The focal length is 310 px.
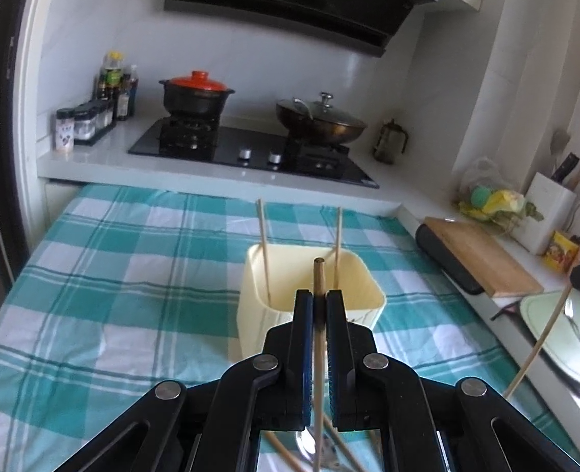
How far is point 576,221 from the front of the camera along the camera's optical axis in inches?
28.26

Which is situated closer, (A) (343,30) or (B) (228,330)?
(B) (228,330)

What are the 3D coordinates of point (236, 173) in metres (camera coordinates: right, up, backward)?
(-0.138, 0.158, -0.789)

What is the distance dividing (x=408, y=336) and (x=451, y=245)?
296 mm

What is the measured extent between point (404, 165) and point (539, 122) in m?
0.588

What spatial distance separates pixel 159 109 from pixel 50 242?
83.6 cm

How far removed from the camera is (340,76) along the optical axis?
1.188 m

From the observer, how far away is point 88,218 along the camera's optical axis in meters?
0.560

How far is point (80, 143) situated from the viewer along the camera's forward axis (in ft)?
2.366

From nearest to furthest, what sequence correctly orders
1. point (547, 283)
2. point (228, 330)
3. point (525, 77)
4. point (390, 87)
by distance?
point (228, 330), point (547, 283), point (525, 77), point (390, 87)

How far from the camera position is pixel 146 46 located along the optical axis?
970mm

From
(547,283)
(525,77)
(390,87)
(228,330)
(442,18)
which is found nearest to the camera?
(228,330)

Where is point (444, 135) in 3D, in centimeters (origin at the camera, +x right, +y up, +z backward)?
(55.1, 35.6, -99.2)

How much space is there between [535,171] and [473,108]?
0.313 meters

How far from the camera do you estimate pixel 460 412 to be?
2.30 inches

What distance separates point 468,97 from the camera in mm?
871

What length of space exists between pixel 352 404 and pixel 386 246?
72.4 centimetres

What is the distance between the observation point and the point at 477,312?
57.7 cm

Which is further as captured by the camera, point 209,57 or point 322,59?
point 322,59

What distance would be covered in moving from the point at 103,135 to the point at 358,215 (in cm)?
81.4

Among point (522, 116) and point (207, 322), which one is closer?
point (207, 322)

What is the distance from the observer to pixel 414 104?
3.826ft

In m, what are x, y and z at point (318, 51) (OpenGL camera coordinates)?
(0.103, 0.741, -1.120)
